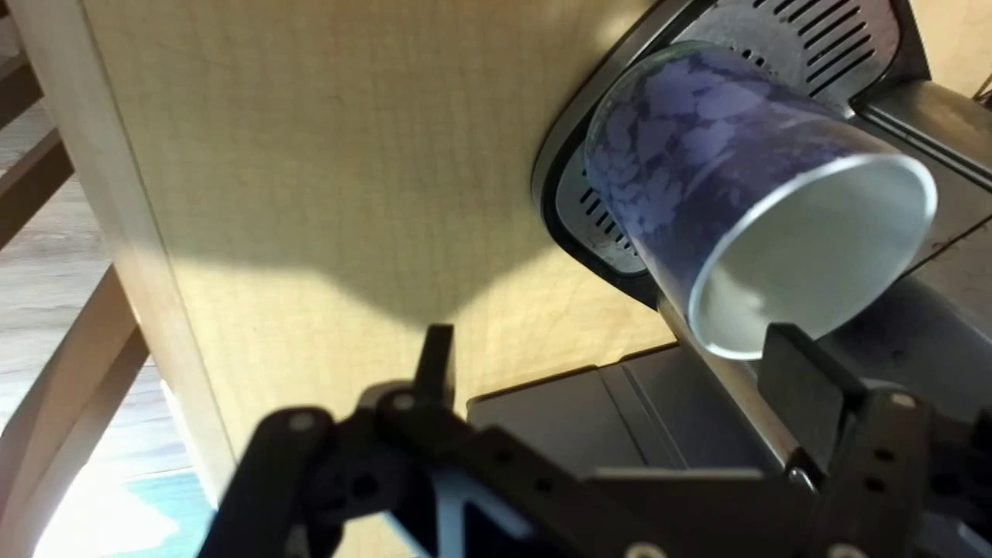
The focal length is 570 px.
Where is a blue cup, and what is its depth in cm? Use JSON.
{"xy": [742, 191], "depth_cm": 16.5}
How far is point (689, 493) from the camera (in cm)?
9.2
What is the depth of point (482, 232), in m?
0.273
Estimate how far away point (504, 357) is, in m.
0.337
